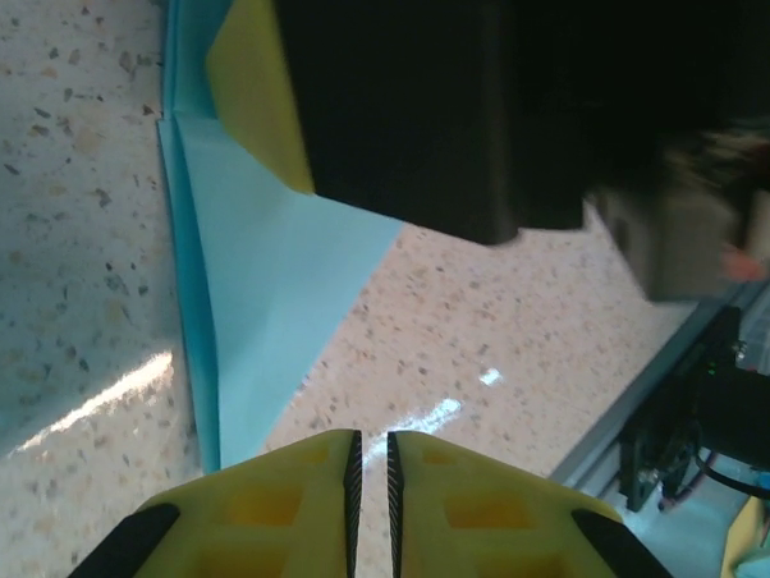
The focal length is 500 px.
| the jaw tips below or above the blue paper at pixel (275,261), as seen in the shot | below |
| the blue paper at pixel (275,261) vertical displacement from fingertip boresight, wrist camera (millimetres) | 16 up |
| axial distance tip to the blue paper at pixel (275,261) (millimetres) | 49 |
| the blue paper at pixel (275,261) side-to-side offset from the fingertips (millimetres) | 26 to the left |
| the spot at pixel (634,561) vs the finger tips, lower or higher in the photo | lower |
